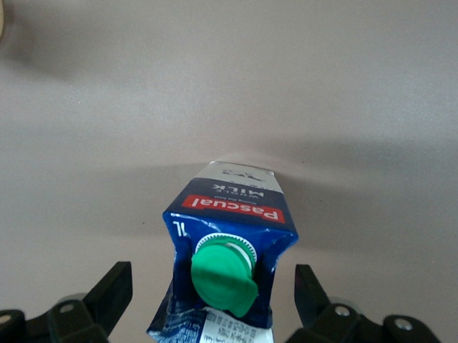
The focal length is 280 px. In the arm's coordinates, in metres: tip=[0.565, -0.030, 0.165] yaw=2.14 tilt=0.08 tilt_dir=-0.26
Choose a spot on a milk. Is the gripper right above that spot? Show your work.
Milk: pixel (227, 268)
Going straight down, the gripper lands at: (213, 279)
Gap right in the image ≈ 0.011 m
Gap up in the image ≈ 0.023 m
Image right, in the arm's axes = (cos(yaw), sin(yaw)) = (cos(2.14), sin(2.14)) = (-0.539, 0.842)
Image up, in the arm's axes = (-sin(yaw), cos(yaw)) = (-0.842, -0.539)
Move = gap right × image right + gap up × image up = 0.011 × (-0.539, 0.842) + 0.023 × (-0.842, -0.539) = (-0.025, -0.003) m
Target = tip + move = (0.565, -0.030) + (-0.025, -0.003) = (0.540, -0.033) m
Distance to move = √((-0.025)² + (-0.003)²) = 0.025 m
Lined up (within 0.02 m)? 0.025 ≥ 0.02, so no
